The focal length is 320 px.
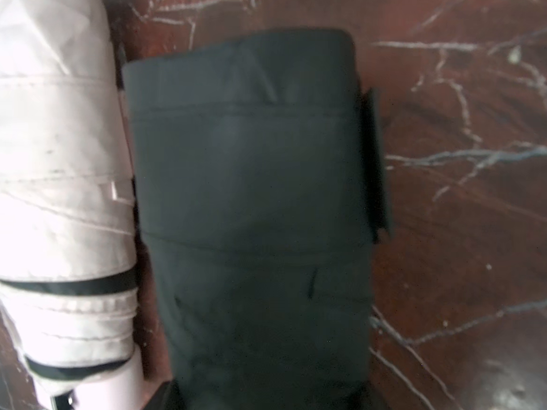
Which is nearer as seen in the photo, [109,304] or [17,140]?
[17,140]

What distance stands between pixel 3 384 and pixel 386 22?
0.278 meters

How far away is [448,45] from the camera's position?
0.082 m

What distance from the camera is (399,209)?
0.091 metres

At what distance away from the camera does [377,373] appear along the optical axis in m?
0.100

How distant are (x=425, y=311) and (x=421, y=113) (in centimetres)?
5.2

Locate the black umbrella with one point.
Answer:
(254,204)

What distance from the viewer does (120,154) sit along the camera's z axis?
110 mm

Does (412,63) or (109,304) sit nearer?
(412,63)

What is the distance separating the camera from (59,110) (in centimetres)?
9.4

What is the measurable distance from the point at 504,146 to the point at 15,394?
27.4 centimetres

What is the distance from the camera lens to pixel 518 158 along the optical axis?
0.261 ft

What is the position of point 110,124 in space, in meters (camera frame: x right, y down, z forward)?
(-0.055, -0.025, 0.106)

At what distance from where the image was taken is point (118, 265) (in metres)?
0.112

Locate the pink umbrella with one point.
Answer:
(28, 155)

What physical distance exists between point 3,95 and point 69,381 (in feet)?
0.296

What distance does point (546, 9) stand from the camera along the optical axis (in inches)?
2.93

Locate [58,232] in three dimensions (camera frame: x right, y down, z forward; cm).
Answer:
(-6.8, 0.8, 9.8)
